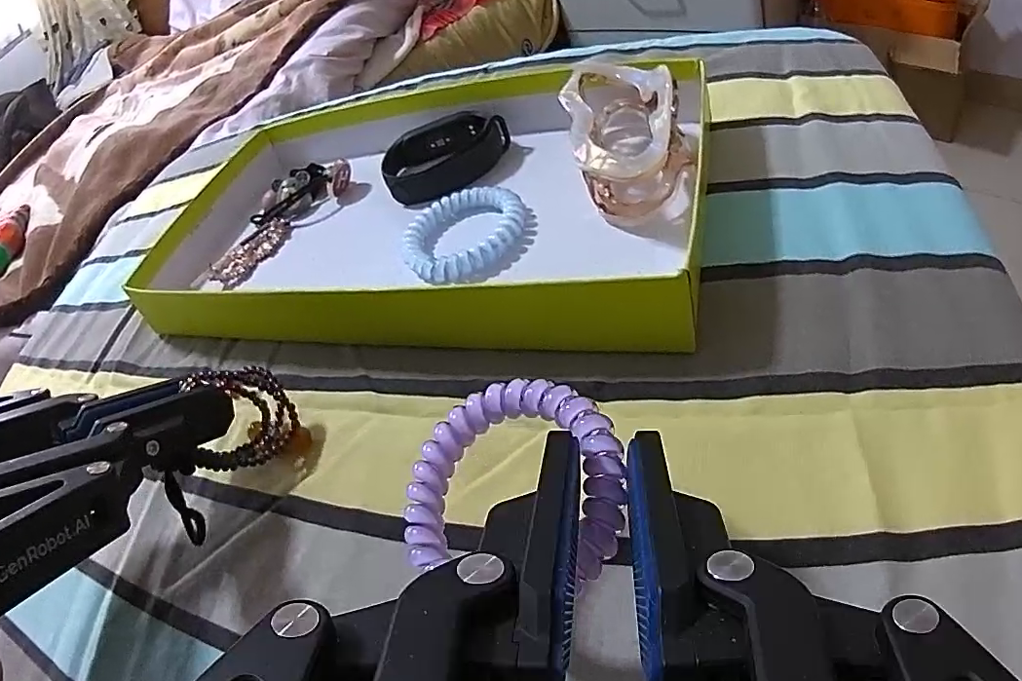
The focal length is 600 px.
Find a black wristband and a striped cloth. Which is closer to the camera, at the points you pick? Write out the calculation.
Black wristband: pixel (468, 158), depth ≈ 27.2 cm
Striped cloth: pixel (869, 413), depth ≈ 15.7 cm
Comparison: 15.7 < 27.2
Answer: striped cloth
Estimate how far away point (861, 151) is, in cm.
24.5
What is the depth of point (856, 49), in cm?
32.2
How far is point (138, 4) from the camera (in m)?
1.829
